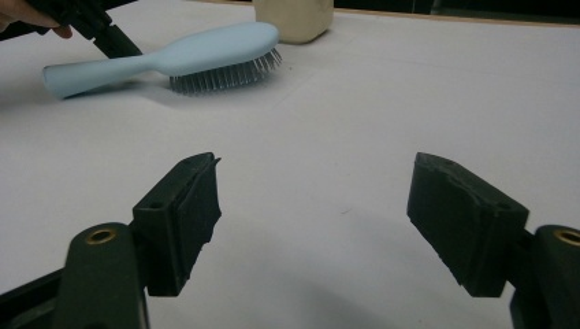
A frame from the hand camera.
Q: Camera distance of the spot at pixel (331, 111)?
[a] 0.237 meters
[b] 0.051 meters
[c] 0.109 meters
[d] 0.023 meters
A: a
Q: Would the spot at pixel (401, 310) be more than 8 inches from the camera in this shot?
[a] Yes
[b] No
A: b
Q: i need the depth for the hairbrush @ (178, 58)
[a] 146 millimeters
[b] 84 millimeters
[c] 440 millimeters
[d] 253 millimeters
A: d
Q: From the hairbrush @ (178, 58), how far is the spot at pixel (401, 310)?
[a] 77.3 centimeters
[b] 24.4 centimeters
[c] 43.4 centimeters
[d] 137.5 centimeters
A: b
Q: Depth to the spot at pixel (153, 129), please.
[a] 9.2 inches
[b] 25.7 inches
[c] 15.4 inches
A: a
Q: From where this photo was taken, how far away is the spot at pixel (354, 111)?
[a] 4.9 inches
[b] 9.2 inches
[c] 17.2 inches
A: b
